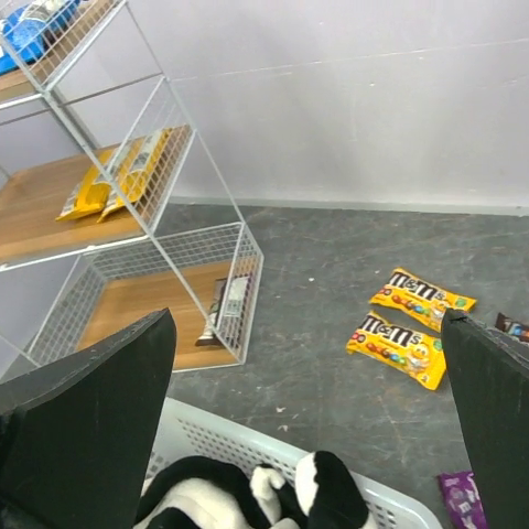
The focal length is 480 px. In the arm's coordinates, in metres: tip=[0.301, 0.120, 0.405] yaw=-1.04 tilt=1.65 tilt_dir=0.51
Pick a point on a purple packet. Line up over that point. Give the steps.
Purple packet: at (459, 487)
Where the gripper would land: below the picture
Error right in the picture ≈ 0.029 m
Error up in the picture ≈ 0.069 m
Picture right, in the arm's axes = (cos(yaw), sin(yaw)) = (cos(-1.04), sin(-1.04)) = (0.506, -0.862)
Picture up, in the arm's axes = (-sin(yaw), cos(yaw)) = (0.862, 0.506)
Move = error right × picture right + error up × picture up = 0.029 × (0.506, -0.862) + 0.069 × (0.862, 0.506) = (0.074, 0.010) m
New position = tip + move = (0.301, 0.120) + (0.074, 0.010) = (0.375, 0.130) m
Length of the move = √(0.074² + 0.010²) = 0.075 m
Lined up already (within 0.02 m)? 0.075 ≥ 0.02, so no
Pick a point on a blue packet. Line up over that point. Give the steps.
Blue packet: at (36, 32)
Where the gripper would land: below the picture
Error right in the picture ≈ -0.222 m
Error up in the picture ≈ 0.313 m
Picture right, in the arm's axes = (cos(yaw), sin(yaw)) = (cos(-1.04), sin(-1.04)) = (0.506, -0.862)
Picture up, in the arm's axes = (-sin(yaw), cos(yaw)) = (0.862, 0.506)
Move = error right × picture right + error up × picture up = -0.222 × (0.506, -0.862) + 0.313 × (0.862, 0.506) = (0.157, 0.350) m
New position = tip + move = (0.301, 0.120) + (0.157, 0.350) = (0.458, 0.470) m
Length of the move = √(0.157² + 0.350²) = 0.384 m
Lined up already (within 0.02 m)? 0.384 ≥ 0.02, so no
